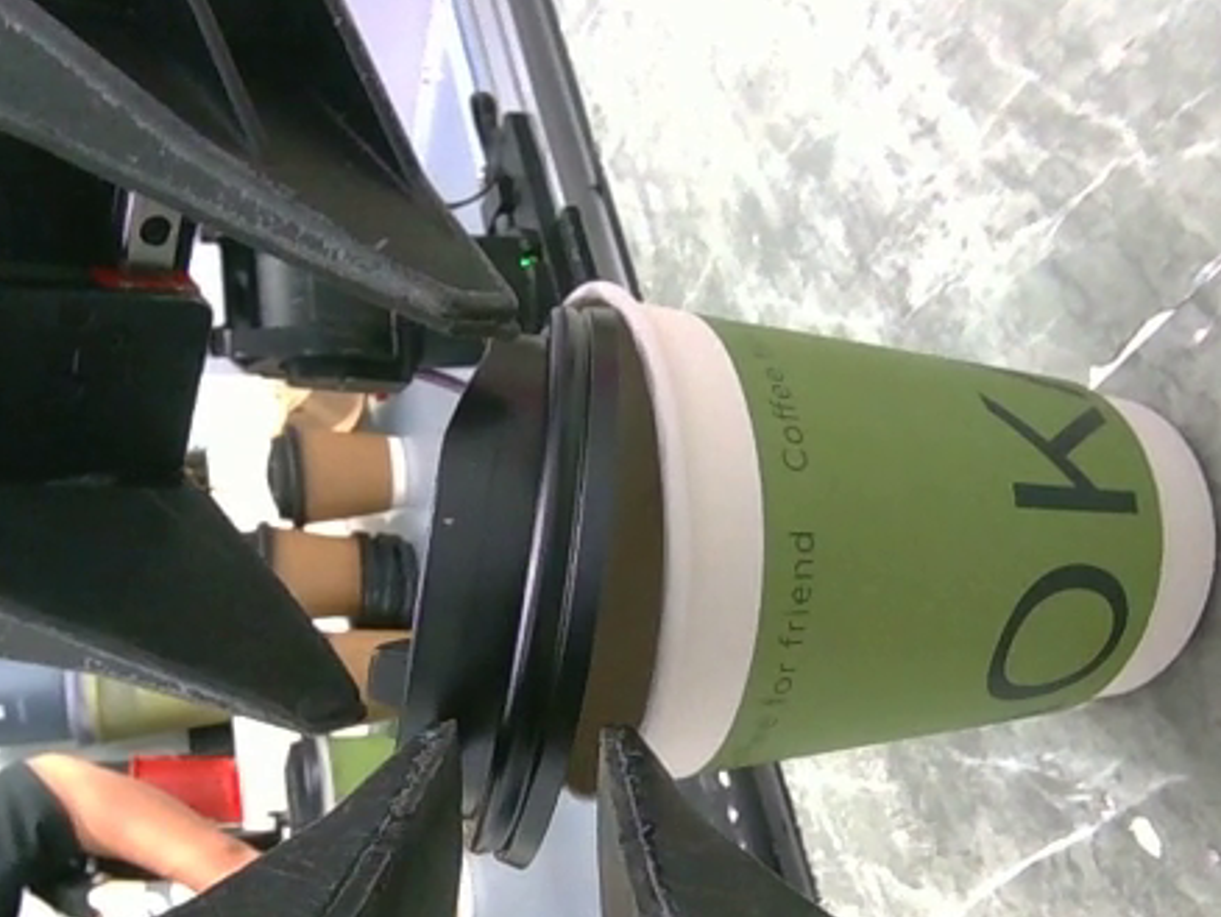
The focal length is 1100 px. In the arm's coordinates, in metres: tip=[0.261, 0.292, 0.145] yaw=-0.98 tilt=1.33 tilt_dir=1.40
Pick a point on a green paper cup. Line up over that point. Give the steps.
Green paper cup: at (921, 544)
Spot straight below the gripper: (553, 743)
Error right in the image ≈ 0.004 m
Error up in the image ≈ 0.026 m
Image right, in the arm's axes = (cos(yaw), sin(yaw)) = (cos(-0.98), sin(-0.98)) = (0.557, -0.830)
Image up, in the arm's axes = (-sin(yaw), cos(yaw)) = (0.830, 0.557)
Move = error right * image right + error up * image up = 0.004 * (0.557, -0.830) + 0.026 * (0.830, 0.557) = (0.024, 0.011) m
New position = tip + move = (0.261, 0.292) + (0.024, 0.011) = (0.285, 0.303) m
Length of the move = sqrt(0.024^2 + 0.011^2) = 0.026 m
Already lined up (within 0.02 m)? 0.026 >= 0.02, so no
